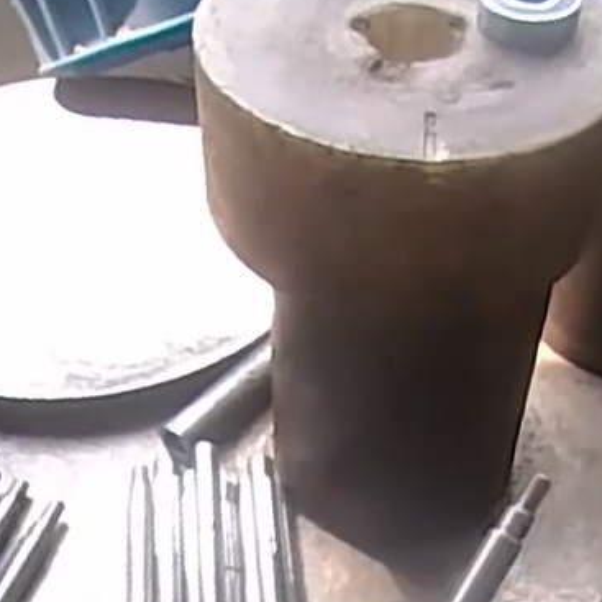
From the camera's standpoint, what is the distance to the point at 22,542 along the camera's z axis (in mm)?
483

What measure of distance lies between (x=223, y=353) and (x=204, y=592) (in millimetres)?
130

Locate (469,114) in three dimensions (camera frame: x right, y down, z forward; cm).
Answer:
(5.3, -5.8, 34.5)

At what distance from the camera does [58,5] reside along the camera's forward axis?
2.177 feet

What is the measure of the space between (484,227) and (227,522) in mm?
202

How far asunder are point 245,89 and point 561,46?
0.109 metres

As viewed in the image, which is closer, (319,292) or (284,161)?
(284,161)

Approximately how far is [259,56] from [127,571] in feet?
0.742

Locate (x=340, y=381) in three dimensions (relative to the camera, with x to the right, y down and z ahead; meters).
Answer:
(0.015, 0.030, 0.415)

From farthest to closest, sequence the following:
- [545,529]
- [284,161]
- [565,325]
[565,325], [545,529], [284,161]

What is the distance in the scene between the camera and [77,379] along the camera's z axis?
534 mm

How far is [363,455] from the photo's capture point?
1.442ft

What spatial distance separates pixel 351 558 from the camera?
48.2 cm

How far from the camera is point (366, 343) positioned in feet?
1.267

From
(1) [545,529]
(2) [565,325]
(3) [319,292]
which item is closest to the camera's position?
(3) [319,292]

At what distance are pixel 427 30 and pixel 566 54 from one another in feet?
0.176

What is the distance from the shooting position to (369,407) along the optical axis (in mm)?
414

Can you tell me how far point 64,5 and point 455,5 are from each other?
0.333 m

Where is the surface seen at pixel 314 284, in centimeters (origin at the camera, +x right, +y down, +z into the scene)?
(0.5, -0.5, 38.2)

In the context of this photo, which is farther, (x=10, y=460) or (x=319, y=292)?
(x=10, y=460)

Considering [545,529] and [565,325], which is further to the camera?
[565,325]

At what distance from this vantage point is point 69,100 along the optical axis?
70.2 cm

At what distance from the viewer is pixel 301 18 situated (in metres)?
0.385
